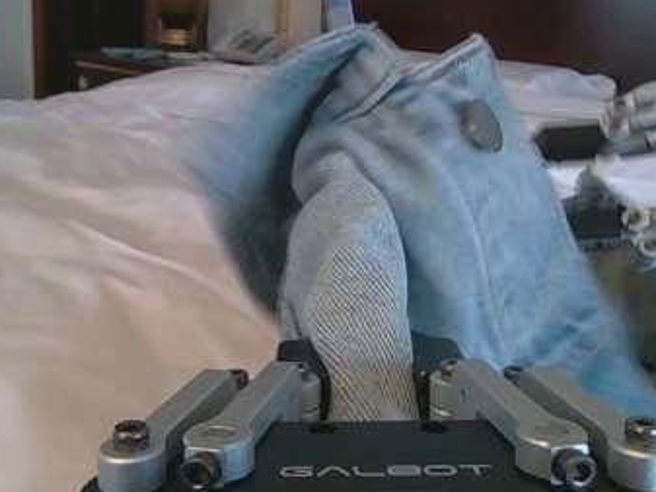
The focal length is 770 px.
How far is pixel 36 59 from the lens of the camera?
3.455 metres

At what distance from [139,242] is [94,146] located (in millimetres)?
448

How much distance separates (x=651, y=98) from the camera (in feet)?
1.141

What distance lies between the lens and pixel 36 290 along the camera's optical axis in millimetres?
535

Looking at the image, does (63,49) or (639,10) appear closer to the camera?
(639,10)

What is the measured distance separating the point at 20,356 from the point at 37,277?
0.128 meters

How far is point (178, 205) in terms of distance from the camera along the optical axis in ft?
2.477

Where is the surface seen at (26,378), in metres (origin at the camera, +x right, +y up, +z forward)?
(-0.164, -0.071, 0.421)

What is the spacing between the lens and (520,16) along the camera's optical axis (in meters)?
2.058

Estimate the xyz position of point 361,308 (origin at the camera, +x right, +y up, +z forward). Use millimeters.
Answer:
(8, -15, 190)

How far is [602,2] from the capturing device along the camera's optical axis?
192.5 centimetres

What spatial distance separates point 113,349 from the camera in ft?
1.544

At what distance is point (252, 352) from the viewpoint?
506 millimetres

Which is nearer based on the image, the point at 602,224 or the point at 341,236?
the point at 341,236

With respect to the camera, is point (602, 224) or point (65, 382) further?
point (65, 382)

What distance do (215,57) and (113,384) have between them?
6.619 ft

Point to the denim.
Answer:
[454, 218]

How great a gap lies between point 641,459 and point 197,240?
57.1 cm
